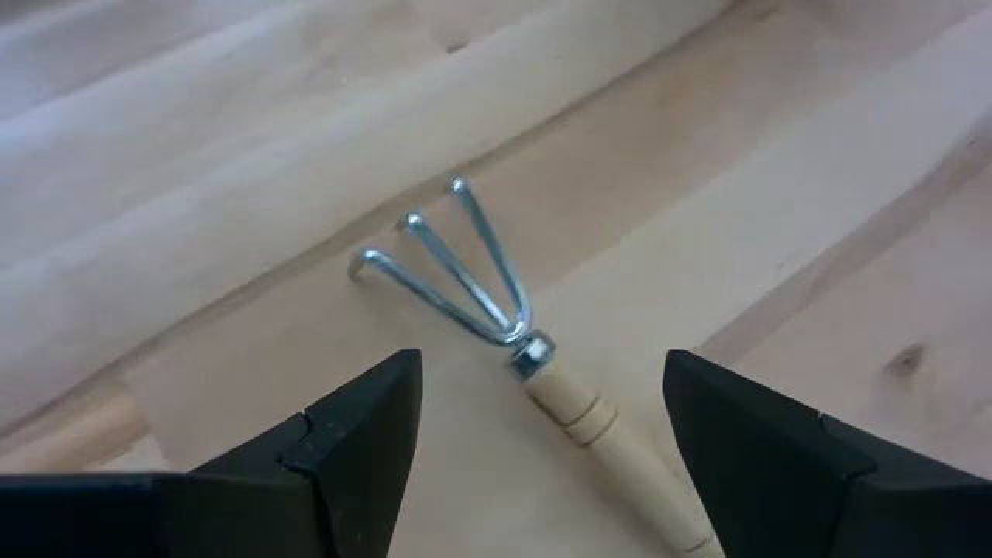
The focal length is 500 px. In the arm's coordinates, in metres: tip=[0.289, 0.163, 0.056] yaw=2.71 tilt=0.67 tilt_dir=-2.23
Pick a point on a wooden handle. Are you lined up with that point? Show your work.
Wooden handle: pixel (586, 417)
Going straight down, the gripper lands at: (506, 391)
Error right in the image ≈ 0.021 m
Error up in the image ≈ -0.009 m
Image right, in the arm's axes = (cos(yaw), sin(yaw)) = (cos(2.71), sin(2.71)) = (-0.908, 0.418)
Image up, in the arm's axes = (-sin(yaw), cos(yaw)) = (-0.418, -0.908)
Move = error right × image right + error up × image up = 0.021 × (-0.908, 0.418) + (-0.009) × (-0.418, -0.908) = (-0.015, 0.017) m
Goal = tip + move = (0.289, 0.163) + (-0.015, 0.017) = (0.274, 0.180) m
Length of the move = √((-0.015)² + 0.017²) = 0.023 m
Lined up (within 0.02 m)? 0.023 ≥ 0.02, so no
